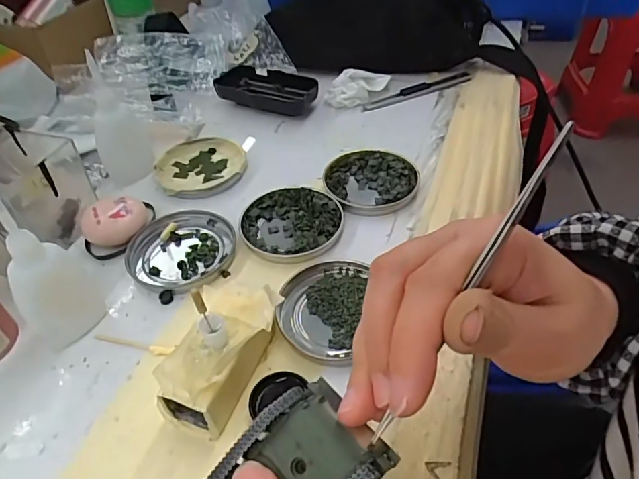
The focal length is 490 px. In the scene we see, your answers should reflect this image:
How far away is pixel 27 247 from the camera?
278 mm

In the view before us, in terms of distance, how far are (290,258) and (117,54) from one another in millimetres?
352

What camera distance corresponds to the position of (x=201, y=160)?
0.46 metres

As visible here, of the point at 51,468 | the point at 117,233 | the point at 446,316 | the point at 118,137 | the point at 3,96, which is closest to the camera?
the point at 446,316

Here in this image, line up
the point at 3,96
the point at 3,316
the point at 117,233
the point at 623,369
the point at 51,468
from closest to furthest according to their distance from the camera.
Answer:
the point at 623,369 → the point at 51,468 → the point at 3,316 → the point at 117,233 → the point at 3,96

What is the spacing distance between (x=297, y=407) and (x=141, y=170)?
1.087ft

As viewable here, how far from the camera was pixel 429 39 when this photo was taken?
54.4 centimetres

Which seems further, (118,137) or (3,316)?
(118,137)

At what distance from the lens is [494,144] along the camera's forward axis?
0.43 meters

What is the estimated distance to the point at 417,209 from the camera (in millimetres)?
387

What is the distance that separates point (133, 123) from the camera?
43.2cm

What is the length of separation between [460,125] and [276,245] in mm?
224

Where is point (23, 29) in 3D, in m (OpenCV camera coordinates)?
(-0.317, -0.225, 0.523)

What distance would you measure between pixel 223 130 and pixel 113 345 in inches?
10.69

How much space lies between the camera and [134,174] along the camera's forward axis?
1.447 ft

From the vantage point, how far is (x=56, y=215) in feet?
1.23

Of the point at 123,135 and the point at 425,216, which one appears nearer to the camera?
the point at 425,216

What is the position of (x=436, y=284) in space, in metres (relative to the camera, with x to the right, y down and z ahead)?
(0.039, 0.015, 0.165)

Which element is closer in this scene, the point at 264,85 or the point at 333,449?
the point at 333,449

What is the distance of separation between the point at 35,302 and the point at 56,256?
0.03 metres

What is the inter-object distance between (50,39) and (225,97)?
0.21 metres

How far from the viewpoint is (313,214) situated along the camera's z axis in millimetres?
384

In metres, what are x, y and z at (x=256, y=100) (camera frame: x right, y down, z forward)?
(-0.064, -0.143, 0.501)
